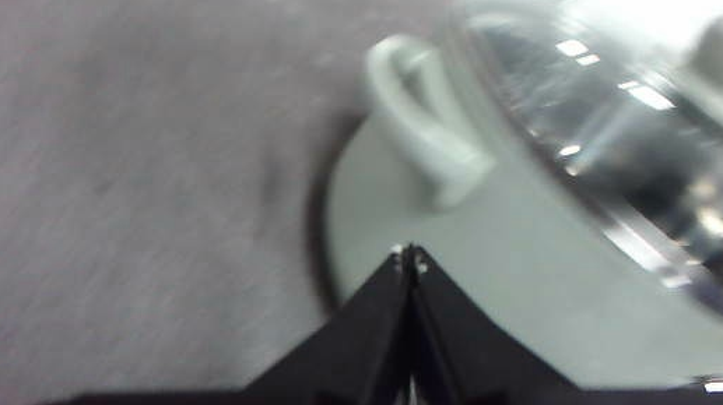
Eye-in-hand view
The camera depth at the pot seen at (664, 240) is 20.5cm.
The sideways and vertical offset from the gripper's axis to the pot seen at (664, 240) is 8.2cm to the right and 3.0cm down.
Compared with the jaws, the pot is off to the right.
